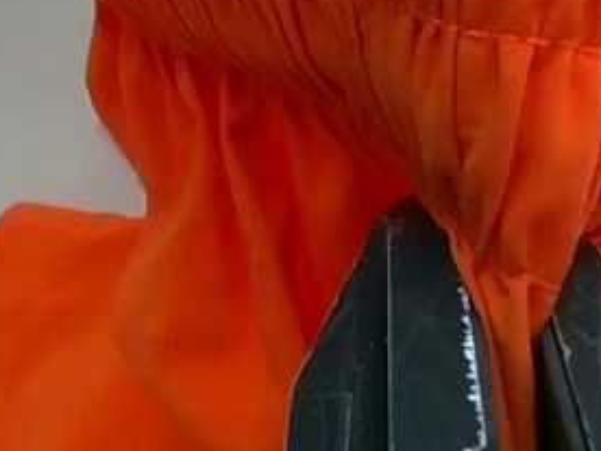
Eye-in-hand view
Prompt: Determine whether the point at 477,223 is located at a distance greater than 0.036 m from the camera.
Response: yes

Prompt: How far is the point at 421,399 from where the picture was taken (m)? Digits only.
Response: 0.061

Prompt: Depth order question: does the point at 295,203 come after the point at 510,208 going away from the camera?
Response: yes

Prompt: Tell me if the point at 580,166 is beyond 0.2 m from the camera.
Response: no

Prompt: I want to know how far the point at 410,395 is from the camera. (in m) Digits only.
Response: 0.061

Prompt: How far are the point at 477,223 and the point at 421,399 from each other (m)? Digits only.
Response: 0.016

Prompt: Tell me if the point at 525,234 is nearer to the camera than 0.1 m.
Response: yes

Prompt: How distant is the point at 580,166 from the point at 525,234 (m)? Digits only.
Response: 0.007

